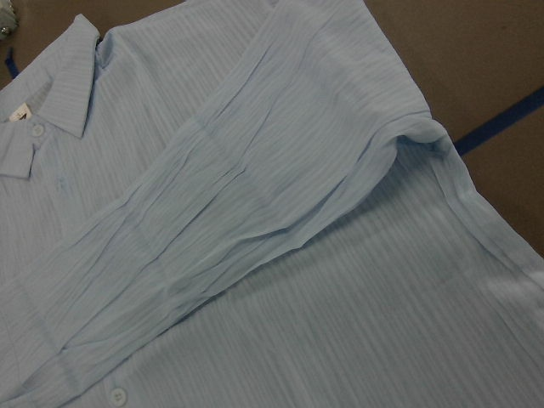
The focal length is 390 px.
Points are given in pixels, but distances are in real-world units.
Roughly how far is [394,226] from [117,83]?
0.277 meters

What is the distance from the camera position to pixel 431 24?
0.273 metres

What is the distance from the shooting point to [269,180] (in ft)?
0.928

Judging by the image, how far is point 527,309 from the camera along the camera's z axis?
21.4 cm

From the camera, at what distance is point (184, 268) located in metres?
0.290

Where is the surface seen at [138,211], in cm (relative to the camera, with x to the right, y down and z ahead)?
(-10.9, 0.7, 31.8)

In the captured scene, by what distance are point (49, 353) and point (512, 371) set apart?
1.071 feet

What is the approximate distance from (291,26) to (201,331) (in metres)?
0.238

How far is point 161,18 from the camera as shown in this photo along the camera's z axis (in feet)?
1.189

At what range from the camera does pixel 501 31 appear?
0.255 m

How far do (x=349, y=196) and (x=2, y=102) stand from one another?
0.384m

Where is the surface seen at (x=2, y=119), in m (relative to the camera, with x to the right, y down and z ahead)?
(-0.281, -0.086, 0.405)

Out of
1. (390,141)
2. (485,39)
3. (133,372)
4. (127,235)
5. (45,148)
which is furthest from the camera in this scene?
(45,148)

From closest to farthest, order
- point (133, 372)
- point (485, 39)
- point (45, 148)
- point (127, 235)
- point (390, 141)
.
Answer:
point (390, 141) → point (485, 39) → point (133, 372) → point (127, 235) → point (45, 148)

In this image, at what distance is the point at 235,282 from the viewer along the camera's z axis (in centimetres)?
27.4

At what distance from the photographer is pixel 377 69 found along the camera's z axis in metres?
0.262

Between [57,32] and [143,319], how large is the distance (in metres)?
0.314

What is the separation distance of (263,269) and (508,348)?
0.151 meters

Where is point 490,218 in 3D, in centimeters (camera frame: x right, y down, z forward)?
(12.6, 0.9, 22.8)

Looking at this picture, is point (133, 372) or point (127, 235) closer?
point (133, 372)

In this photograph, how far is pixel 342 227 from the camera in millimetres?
258

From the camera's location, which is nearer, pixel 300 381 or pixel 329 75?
pixel 300 381

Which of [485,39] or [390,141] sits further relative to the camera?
[485,39]
